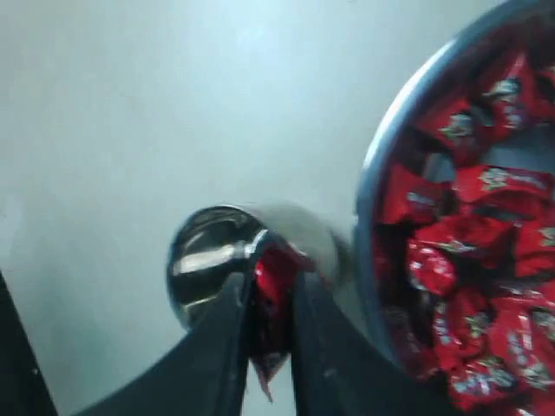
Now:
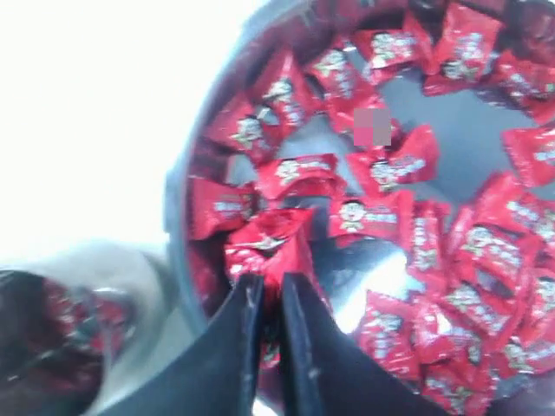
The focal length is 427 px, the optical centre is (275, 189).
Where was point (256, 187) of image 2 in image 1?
[453, 188]
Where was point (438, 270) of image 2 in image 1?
out of view
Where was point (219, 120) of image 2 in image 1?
[431, 112]
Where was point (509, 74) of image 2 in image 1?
out of view
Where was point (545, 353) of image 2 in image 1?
out of view
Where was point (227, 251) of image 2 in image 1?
[410, 246]
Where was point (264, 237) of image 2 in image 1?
[452, 240]
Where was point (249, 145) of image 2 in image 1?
[457, 141]
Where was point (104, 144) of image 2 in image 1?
[315, 125]
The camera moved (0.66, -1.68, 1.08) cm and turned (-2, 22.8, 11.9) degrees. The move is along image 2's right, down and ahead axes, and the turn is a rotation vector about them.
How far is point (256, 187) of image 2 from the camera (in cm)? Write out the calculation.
In image 1: (453, 188)
Lens distortion: small
With the camera's turn undone = (453, 188) rotated by (2, -22.8, -11.9) degrees = (270, 157)
Parallax in y = 157 - 187 = -30 px
Pixels from centre = 157 - 189 = -32 px
Depth = (focal length · move down - pixels from centre · move ahead) / parallax = (427 · (-1.68) - (-32) · 1.08) / (-30) = (-717.36 - (-34.56)) / (-30) = -682.8 / (-30) = 22.8 cm
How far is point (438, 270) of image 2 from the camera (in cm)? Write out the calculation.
In image 1: out of view, so can't triangulate
Depth ≈ 20.2 cm
